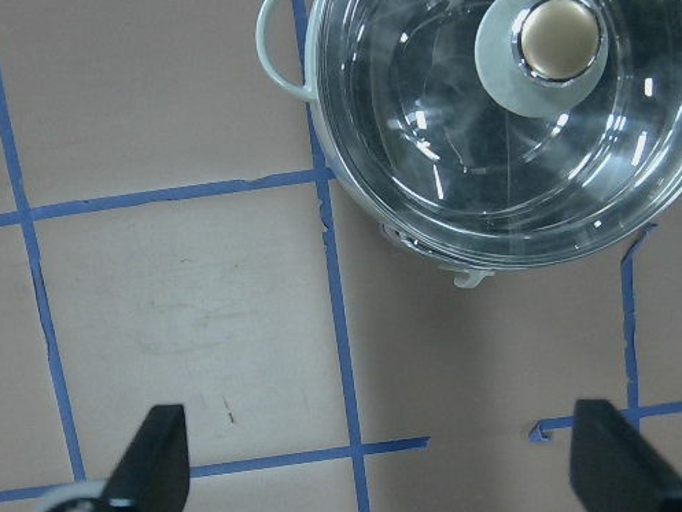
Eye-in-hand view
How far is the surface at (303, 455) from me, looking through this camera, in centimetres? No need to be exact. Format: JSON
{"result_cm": 55}
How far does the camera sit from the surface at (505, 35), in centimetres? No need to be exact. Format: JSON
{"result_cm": 32}
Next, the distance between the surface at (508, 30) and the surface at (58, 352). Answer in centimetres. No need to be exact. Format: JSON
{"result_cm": 42}
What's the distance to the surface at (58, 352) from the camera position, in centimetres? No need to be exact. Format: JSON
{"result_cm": 53}
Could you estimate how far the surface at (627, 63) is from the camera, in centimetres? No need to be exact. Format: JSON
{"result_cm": 42}
